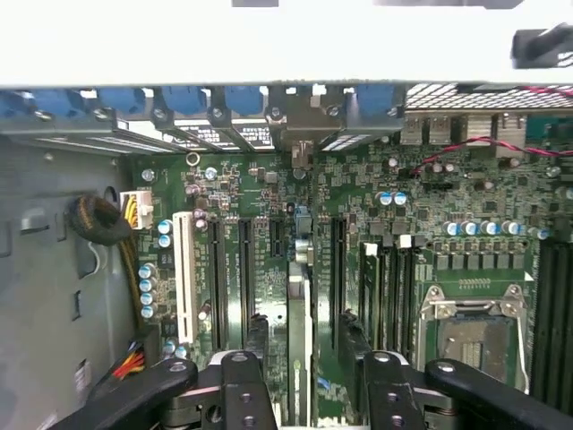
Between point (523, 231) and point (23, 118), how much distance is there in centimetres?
28.3

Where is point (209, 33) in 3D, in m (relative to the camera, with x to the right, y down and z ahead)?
(-0.018, -0.043, 0.081)

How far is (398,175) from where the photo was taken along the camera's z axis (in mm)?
233

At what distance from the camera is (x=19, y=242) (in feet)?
0.47

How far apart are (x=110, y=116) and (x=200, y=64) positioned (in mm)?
58

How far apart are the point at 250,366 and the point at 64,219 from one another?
0.13 meters

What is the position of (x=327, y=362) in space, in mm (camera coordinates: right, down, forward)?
(29, 101, 248)

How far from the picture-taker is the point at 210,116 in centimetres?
12.2

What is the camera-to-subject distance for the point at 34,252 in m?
0.15

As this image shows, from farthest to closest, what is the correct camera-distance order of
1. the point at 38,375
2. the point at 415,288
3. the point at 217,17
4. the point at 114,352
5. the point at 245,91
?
the point at 415,288 → the point at 114,352 → the point at 38,375 → the point at 245,91 → the point at 217,17

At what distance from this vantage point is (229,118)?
123 mm

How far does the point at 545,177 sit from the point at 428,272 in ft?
0.33

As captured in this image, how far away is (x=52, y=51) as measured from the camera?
81 mm

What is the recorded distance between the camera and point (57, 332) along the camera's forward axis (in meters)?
0.17

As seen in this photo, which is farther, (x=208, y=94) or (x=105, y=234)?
(x=105, y=234)

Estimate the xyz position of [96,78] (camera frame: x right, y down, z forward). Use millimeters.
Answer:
(-45, -33, 83)

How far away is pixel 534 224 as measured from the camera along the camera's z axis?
0.24 m

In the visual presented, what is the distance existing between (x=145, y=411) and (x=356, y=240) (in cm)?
17.8

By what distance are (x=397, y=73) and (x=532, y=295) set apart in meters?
0.23

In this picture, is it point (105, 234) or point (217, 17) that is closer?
point (217, 17)

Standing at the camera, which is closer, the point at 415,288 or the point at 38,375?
the point at 38,375

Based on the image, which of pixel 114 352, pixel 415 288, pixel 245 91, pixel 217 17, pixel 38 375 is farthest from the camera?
pixel 415 288

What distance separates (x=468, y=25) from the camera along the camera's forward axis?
0.08m
